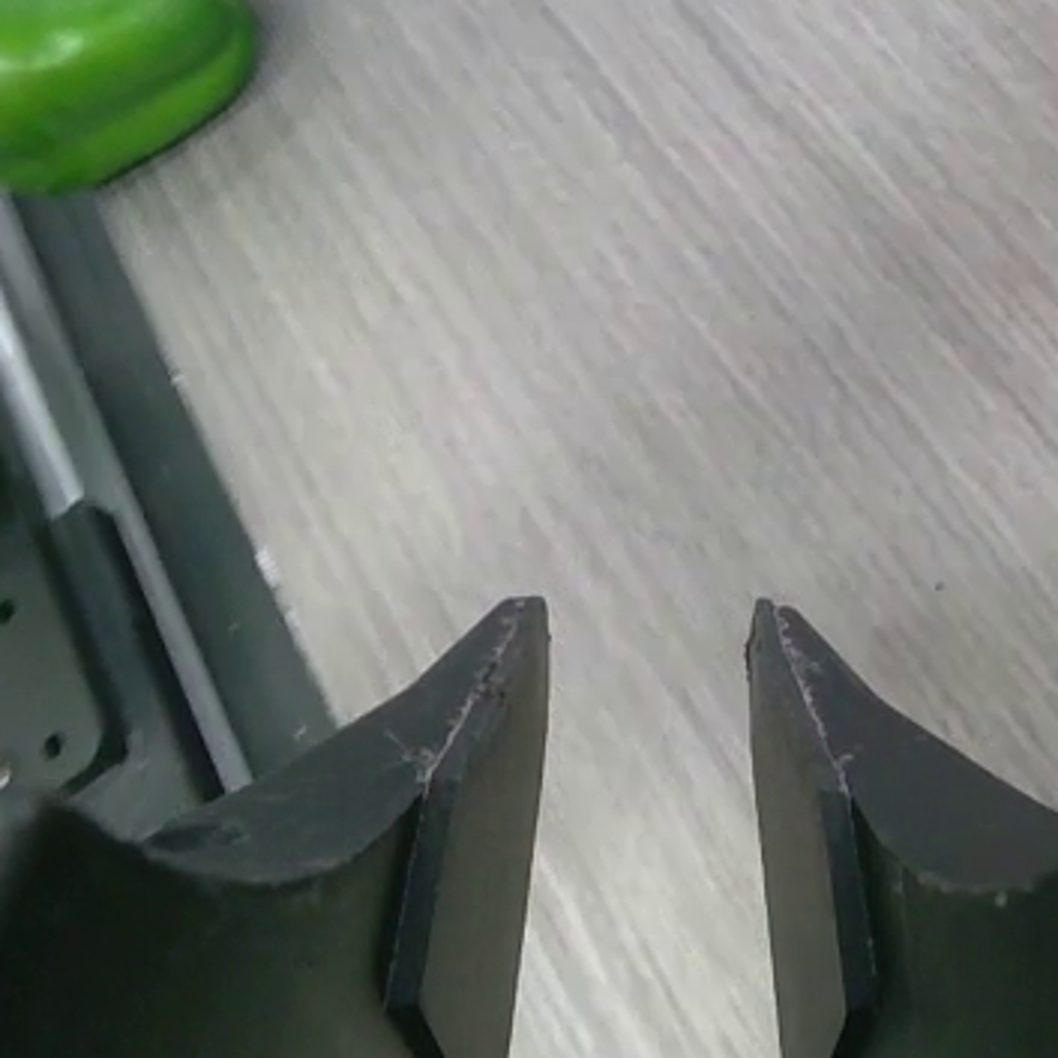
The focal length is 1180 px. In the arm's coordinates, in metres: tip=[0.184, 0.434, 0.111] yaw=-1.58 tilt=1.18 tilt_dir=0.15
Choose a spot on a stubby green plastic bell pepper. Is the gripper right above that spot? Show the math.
Stubby green plastic bell pepper: pixel (49, 22)
Where the gripper would land: (812, 703)
Offset right in the image ≈ -0.163 m
Offset up in the image ≈ 0.156 m
Image right, in the arm's axes = (cos(yaw), sin(yaw)) = (cos(-1.58), sin(-1.58)) = (-0.009, -1.000)
Image up, in the arm's axes = (-sin(yaw), cos(yaw)) = (1.000, -0.009)
Move = offset right · image right + offset up · image up = -0.163 · (-0.009, -1.000) + 0.156 · (1.000, -0.009) = (0.157, 0.162) m
New position = tip + move = (0.184, 0.434) + (0.157, 0.162) = (0.341, 0.596) m
Distance to move = √(0.157² + 0.162²) = 0.226 m
Lined up (within 0.02 m)? 0.226 ≥ 0.02, so no
